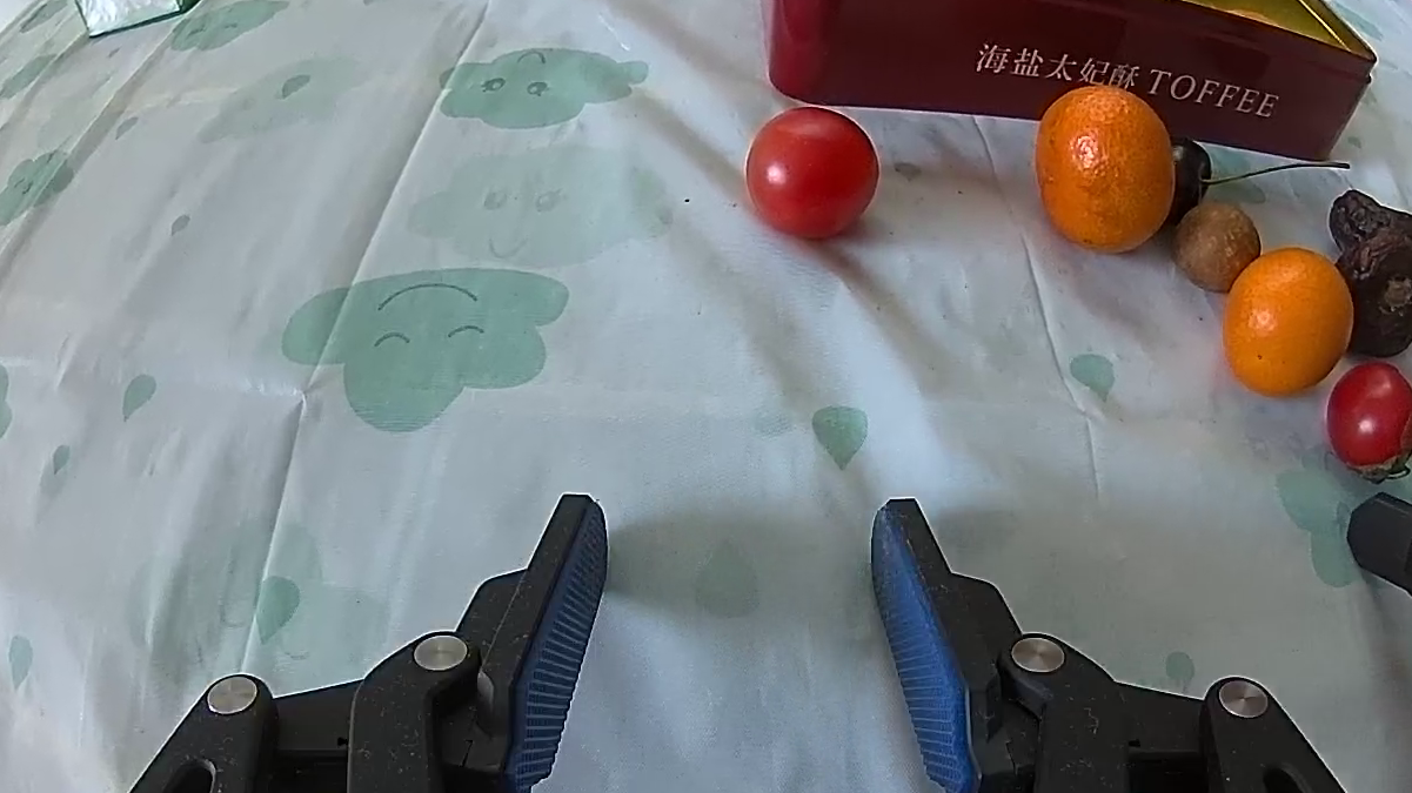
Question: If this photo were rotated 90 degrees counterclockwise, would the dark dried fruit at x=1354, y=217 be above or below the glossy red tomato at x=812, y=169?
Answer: Above

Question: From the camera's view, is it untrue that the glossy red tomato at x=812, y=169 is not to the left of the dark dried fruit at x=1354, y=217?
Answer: Yes

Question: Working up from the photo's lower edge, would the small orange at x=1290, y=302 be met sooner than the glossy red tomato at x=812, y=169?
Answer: Yes

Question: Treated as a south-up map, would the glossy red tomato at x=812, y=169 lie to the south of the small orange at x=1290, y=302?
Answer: Yes

